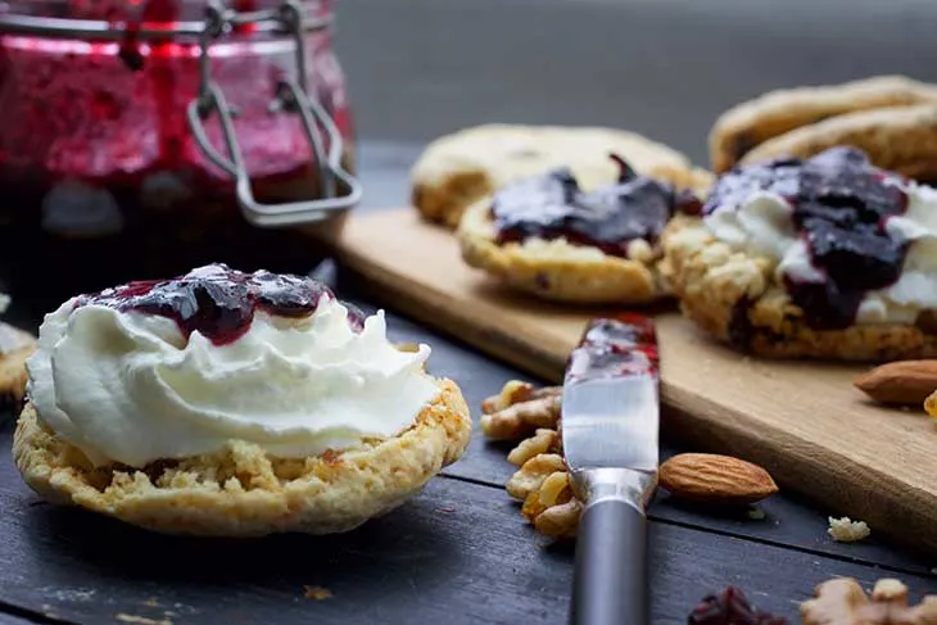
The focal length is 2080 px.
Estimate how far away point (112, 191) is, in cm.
46.5
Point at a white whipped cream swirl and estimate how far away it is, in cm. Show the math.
Position in the image: (220, 384)
Endpoints: (31, 384), (435, 388)
Apparent size = sqrt((435 - 31)^2 + (388 - 384)^2) = 404 px
True size ≈ 6.7 cm
Depth = focal length * true size / apparent size = 2080 * 6.7 / 404 = 34.5 cm
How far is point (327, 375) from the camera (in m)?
0.350
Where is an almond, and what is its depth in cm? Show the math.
Position in the image: (715, 479)
Endpoints: (660, 472), (777, 487)
Apparent size = sqrt((777 - 660)^2 + (487 - 472)^2) = 118 px
True size ≈ 2.1 cm
Depth = focal length * true size / apparent size = 2080 * 2.1 / 118 = 37.0 cm
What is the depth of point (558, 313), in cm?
46.4
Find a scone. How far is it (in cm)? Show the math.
Position in the image: (232, 407)
Endpoints: (28, 395), (467, 422)
Apparent size = sqrt((467 - 28)^2 + (422 - 395)^2) = 440 px
True size ≈ 7.3 cm
Depth = focal length * true size / apparent size = 2080 * 7.3 / 440 = 34.5 cm
